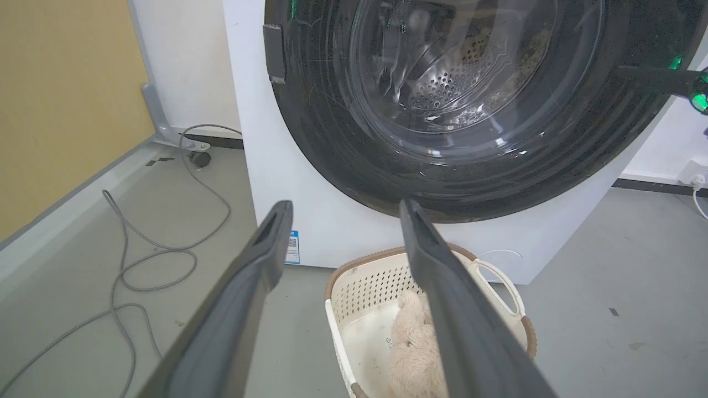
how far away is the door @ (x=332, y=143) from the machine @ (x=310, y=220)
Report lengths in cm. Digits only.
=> 18.9
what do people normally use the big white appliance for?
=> it's used for washing clothes and other laundry.
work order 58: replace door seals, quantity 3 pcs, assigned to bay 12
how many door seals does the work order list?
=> 3 pcs
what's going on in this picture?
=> two dark gripper fingers reach toward a white front-loading washing machine, with a basket holding something fluffy on the grey floor in front of it and a loose cable off to the left.
